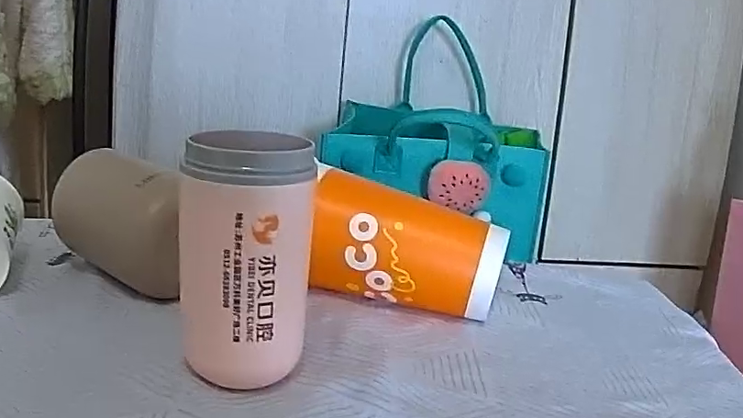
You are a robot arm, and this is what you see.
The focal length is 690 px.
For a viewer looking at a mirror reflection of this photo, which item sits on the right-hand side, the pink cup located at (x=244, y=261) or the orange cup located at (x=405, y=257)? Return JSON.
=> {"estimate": "the pink cup"}
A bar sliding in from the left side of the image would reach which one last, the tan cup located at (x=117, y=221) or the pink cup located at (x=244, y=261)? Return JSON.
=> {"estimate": "the pink cup"}
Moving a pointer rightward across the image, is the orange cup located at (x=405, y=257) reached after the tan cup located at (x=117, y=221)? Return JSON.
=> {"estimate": "yes"}
